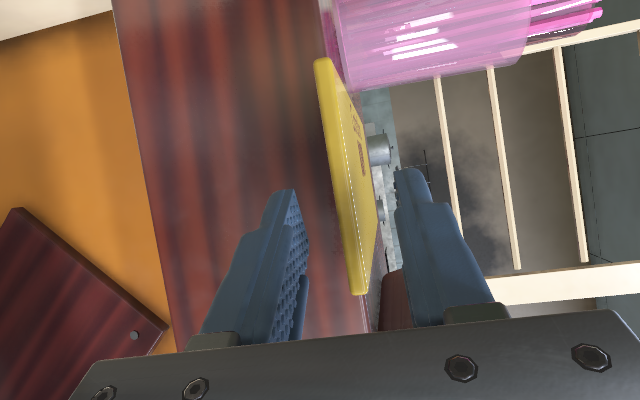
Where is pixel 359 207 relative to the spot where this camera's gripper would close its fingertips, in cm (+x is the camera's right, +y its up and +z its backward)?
(0.7, 0.0, -2.3)

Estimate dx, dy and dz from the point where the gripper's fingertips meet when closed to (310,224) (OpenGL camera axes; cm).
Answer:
(-1.7, -1.1, -7.0)

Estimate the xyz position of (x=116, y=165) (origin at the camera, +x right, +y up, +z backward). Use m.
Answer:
(-0.268, 0.045, -0.493)

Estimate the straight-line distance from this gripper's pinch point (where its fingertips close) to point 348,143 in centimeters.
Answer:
3.4

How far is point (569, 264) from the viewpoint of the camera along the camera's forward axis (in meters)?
3.920

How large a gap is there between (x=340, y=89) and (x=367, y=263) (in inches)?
3.20

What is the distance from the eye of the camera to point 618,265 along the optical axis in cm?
48.5

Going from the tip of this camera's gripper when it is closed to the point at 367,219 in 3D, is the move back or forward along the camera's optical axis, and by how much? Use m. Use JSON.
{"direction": "forward", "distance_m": 0.066}

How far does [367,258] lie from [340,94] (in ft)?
0.252

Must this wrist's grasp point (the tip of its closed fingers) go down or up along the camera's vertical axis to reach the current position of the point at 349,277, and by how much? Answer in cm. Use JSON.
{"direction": "down", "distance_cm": 2.9}

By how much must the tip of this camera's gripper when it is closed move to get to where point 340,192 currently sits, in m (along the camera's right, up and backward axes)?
(-0.003, 0.007, -0.001)

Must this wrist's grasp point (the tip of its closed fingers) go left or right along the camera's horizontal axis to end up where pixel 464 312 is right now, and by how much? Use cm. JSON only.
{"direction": "right", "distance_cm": 1.7}

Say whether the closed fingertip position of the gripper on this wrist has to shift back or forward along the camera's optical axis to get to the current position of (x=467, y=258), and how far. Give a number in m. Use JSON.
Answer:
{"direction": "back", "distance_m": 0.063}

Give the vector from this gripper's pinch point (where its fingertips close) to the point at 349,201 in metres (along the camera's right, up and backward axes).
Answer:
(0.000, 0.003, -0.001)

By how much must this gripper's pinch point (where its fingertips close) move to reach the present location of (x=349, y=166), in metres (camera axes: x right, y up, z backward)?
(0.001, 0.018, -0.005)

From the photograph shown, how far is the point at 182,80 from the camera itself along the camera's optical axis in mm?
229

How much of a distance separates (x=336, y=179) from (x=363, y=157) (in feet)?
0.440

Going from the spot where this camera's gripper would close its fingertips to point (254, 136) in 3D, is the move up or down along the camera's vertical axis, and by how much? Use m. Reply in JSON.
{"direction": "up", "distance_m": 0.042}

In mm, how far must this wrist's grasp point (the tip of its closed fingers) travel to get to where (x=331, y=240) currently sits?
71

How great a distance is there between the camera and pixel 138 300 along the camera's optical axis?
1.640 ft
